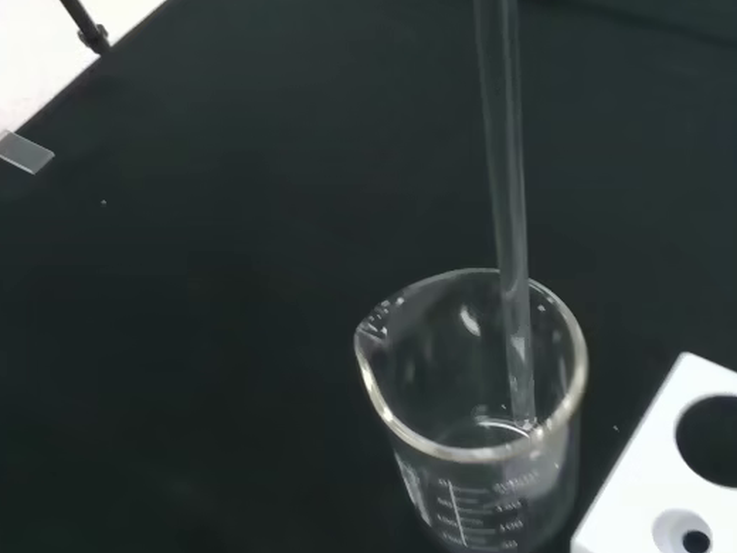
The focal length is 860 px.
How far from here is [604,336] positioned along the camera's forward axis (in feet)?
1.210

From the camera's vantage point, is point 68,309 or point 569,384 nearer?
point 569,384

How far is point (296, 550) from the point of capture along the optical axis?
1.105 feet

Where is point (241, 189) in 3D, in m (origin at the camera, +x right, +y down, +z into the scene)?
(-0.068, -0.047, 0.465)

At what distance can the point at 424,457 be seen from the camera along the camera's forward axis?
0.829 feet

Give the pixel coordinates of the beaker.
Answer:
(484, 423)

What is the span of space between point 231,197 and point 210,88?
95 mm

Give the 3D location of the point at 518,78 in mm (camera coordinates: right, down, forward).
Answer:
(80, -105, 462)

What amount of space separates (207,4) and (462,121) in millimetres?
214

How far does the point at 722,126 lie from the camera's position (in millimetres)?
429

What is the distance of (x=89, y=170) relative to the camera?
0.496 meters

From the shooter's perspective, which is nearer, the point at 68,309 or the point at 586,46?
the point at 68,309

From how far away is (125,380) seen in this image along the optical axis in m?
0.402

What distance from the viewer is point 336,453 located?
1.177 feet

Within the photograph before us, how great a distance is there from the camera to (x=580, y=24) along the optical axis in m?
0.495

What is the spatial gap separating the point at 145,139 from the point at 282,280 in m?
0.146

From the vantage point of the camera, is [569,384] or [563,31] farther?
[563,31]

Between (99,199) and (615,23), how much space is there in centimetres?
30.4
